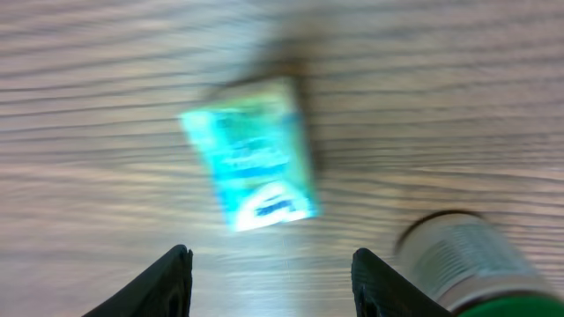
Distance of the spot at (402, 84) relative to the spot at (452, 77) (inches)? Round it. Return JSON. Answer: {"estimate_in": 1}
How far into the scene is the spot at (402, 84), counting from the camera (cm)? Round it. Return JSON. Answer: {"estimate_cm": 15}
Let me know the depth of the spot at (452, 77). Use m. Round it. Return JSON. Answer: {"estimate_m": 0.14}
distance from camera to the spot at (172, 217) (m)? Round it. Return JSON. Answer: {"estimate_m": 0.19}
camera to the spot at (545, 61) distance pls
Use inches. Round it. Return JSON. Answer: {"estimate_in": 6}
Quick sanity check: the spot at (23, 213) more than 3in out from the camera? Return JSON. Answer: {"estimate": true}
